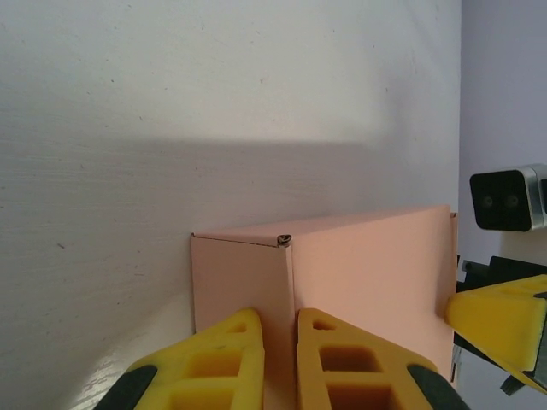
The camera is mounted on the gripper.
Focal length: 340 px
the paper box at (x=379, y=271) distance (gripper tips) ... 42 mm.
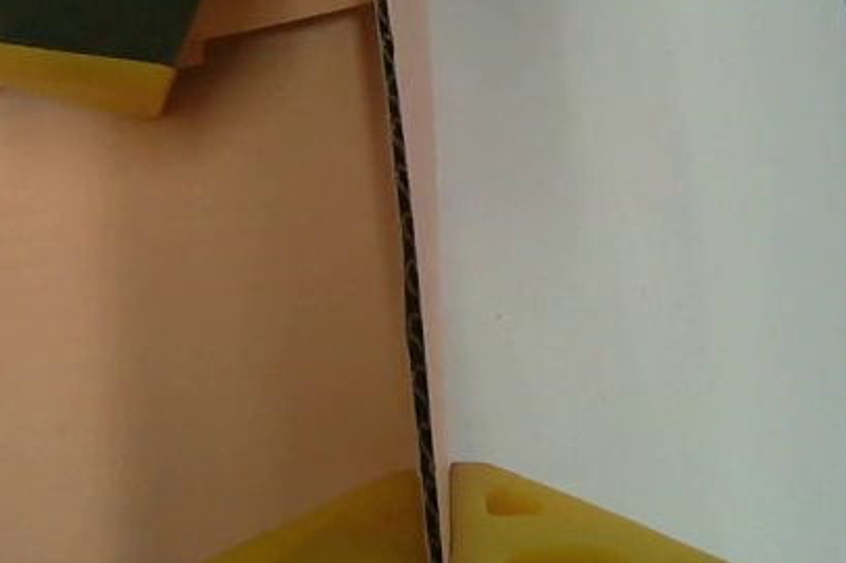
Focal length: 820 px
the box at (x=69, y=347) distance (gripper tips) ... 62 mm.
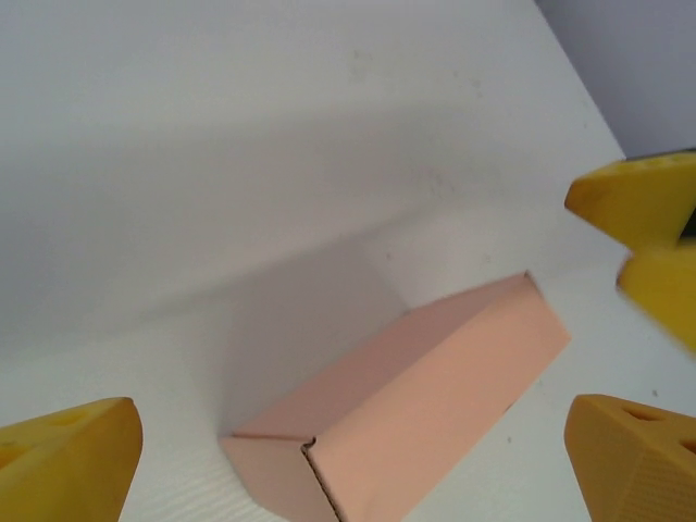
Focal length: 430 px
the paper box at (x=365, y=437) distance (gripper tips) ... 63 mm.
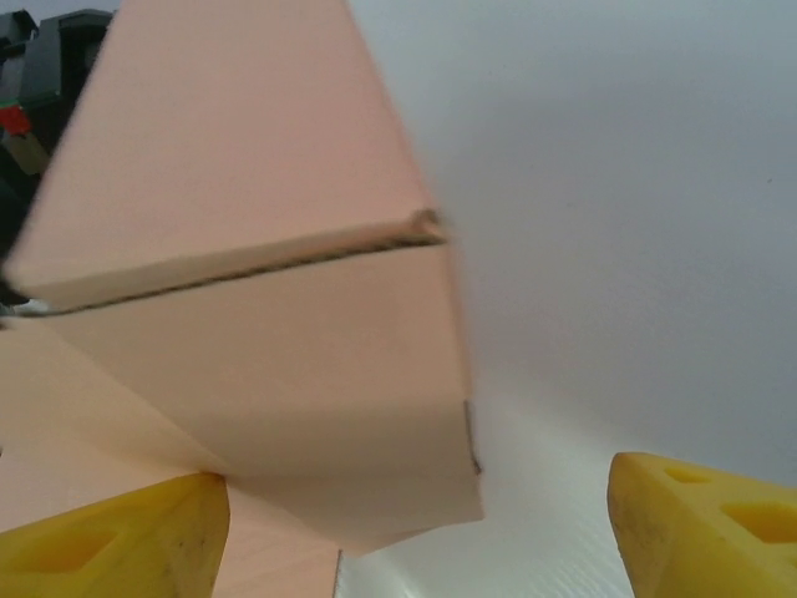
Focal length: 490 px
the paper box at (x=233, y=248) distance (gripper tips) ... 61 mm.
